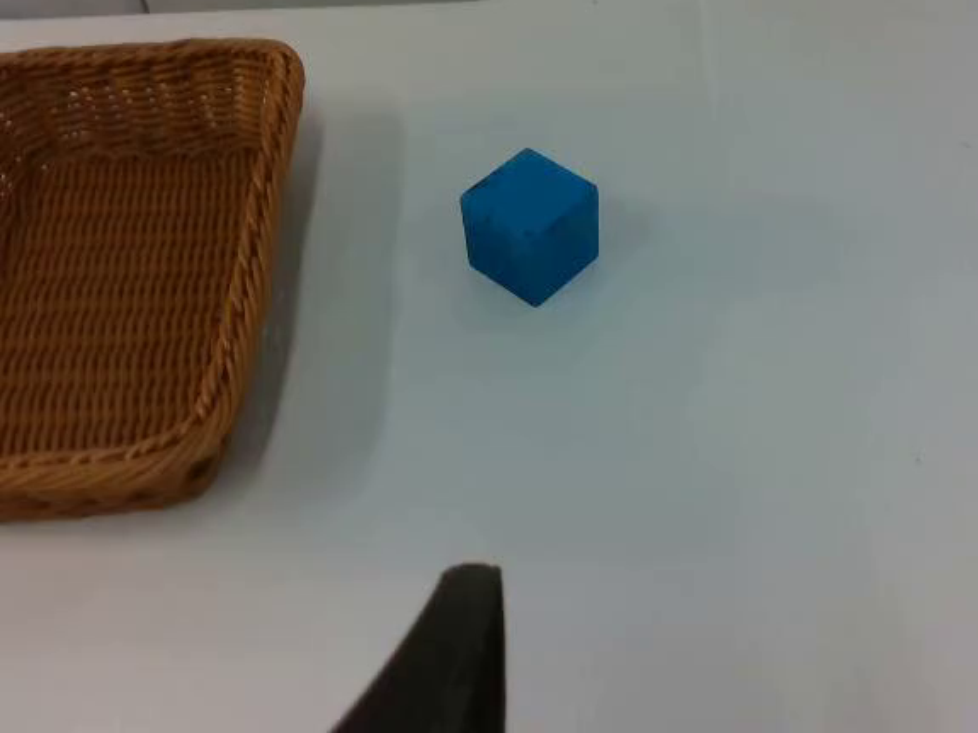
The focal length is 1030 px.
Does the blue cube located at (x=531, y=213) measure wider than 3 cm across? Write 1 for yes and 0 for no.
1
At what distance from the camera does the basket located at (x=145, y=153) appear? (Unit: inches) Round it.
Approximately 24 in
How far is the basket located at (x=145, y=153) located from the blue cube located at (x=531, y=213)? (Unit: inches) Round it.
Approximately 10 in
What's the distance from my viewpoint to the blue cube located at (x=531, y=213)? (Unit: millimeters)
Approximately 499 mm
